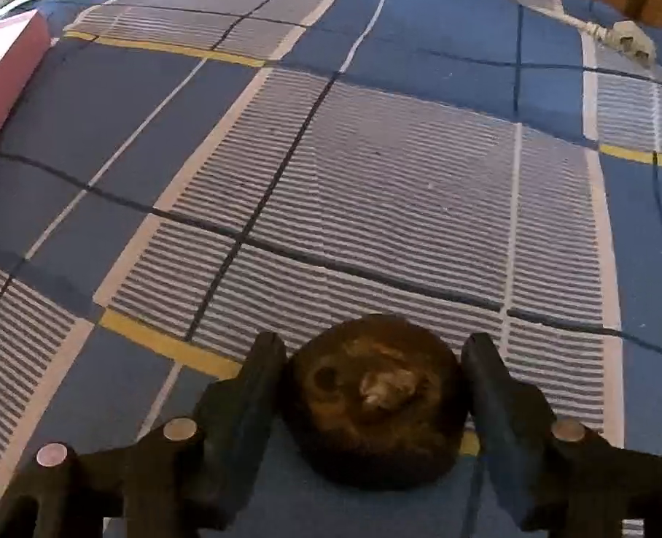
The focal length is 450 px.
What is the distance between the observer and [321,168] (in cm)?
17.3

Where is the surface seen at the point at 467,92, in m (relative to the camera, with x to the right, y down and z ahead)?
(0.068, -0.088, 0.204)

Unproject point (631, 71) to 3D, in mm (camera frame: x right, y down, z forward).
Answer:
(158, -102, 181)

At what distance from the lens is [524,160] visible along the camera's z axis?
0.177m

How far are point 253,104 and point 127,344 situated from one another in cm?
12.3

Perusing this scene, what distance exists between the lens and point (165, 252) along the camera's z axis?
15.0 centimetres

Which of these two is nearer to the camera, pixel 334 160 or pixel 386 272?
pixel 386 272

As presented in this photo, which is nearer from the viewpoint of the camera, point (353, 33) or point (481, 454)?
point (481, 454)

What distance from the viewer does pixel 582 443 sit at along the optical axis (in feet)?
0.227

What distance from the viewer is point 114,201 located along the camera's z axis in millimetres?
163

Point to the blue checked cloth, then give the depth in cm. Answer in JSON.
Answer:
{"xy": [419, 167], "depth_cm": 17.5}

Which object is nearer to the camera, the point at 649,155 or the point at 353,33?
the point at 649,155

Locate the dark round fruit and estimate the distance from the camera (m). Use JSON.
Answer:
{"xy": [378, 404], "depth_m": 0.098}

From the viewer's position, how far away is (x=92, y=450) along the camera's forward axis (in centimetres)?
10.9

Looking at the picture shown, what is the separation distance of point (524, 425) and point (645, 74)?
21.0cm

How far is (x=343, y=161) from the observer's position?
17.6 centimetres

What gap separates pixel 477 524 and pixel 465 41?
236mm

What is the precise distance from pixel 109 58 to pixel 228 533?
0.813ft

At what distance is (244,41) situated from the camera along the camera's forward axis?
22.8 cm
